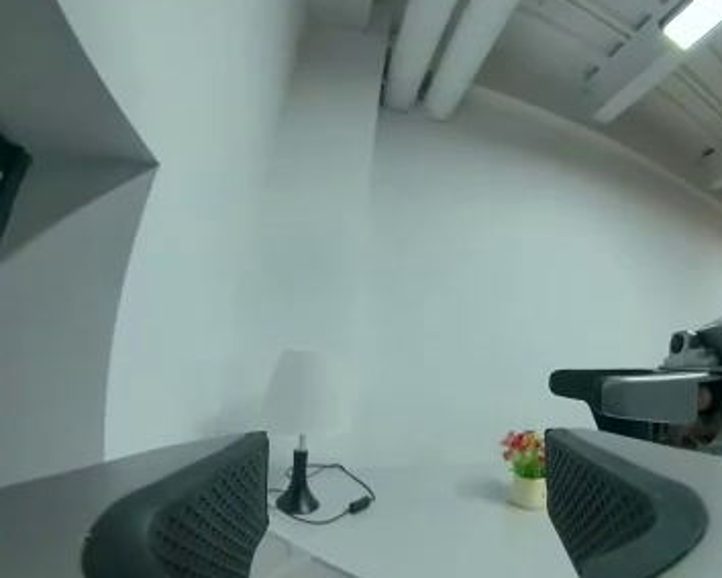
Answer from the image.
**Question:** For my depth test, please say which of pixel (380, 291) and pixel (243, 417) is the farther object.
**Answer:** Farther: pixel (380, 291)

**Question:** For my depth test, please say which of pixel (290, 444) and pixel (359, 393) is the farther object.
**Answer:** Farther: pixel (359, 393)

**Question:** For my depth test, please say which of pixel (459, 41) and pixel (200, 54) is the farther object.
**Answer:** Farther: pixel (459, 41)

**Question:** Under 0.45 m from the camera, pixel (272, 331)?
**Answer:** no

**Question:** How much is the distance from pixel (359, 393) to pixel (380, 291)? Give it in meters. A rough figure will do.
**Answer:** My estimate is 0.39 m.

